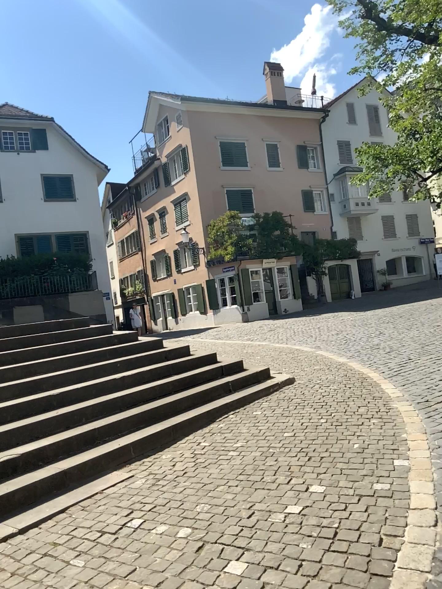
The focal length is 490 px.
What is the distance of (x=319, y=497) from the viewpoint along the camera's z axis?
3.12 meters

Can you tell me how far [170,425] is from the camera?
4.96 metres

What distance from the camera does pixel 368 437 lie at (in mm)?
4137

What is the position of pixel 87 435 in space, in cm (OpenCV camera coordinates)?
(-125, 132, 456)

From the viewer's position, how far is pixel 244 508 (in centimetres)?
307

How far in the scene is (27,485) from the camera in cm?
369

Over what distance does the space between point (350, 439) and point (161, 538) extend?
6.45 ft

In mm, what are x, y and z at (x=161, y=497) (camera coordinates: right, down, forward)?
(-420, 1411, 3391)

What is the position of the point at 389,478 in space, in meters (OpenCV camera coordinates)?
(1.11, 1.23, 3.26)

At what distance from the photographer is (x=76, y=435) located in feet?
14.8

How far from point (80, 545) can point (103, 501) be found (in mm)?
586

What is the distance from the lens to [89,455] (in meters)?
4.26

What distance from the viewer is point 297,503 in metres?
3.05

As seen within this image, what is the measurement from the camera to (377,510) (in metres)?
2.85
